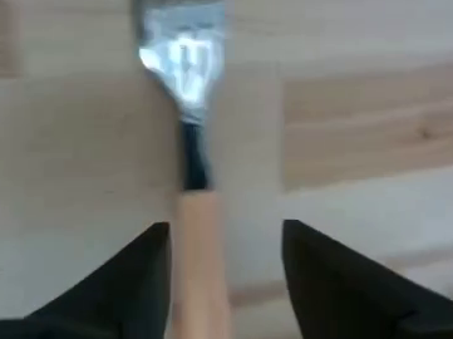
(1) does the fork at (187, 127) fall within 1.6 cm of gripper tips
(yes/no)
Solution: No.
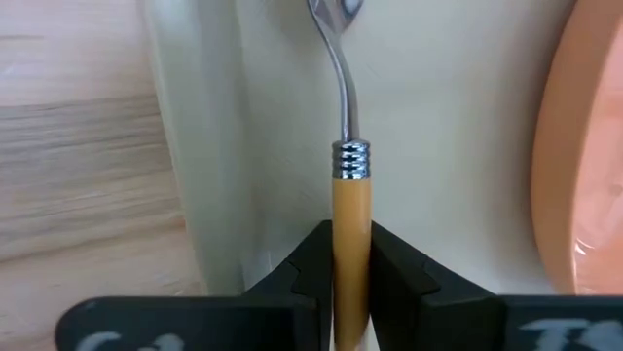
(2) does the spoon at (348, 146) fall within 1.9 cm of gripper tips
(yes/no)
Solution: No.
